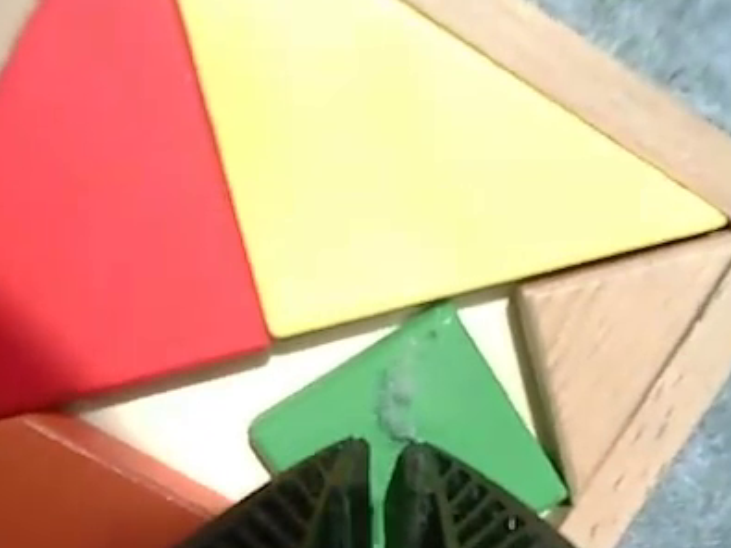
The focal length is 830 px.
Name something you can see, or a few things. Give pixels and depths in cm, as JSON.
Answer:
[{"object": "yellow triangle", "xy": [387, 161], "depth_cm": 11.8}, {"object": "red triangle", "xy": [54, 234], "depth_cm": 11.8}, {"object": "wood-coloured triangle", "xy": [607, 345], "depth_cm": 12.2}, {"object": "green square", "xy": [413, 391], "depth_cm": 12.3}]

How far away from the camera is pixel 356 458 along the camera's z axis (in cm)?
11.8

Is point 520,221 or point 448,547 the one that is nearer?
point 448,547

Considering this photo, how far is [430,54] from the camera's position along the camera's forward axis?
11.6 centimetres

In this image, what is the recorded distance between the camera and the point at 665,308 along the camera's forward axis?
122mm

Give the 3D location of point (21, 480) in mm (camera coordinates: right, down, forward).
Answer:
(-49, 30, 123)

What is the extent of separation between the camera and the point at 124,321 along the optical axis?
0.392 feet

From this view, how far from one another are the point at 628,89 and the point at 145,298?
74 mm

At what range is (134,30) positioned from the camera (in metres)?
0.115

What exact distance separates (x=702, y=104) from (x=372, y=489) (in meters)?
0.077

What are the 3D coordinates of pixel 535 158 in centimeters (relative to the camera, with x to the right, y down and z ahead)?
(2.4, -1.7, 11.8)

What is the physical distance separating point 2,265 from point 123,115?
0.027m

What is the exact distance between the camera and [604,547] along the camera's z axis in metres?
0.126

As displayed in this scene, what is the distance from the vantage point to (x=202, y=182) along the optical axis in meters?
0.117

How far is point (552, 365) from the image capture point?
122 millimetres

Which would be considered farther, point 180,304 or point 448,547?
point 180,304
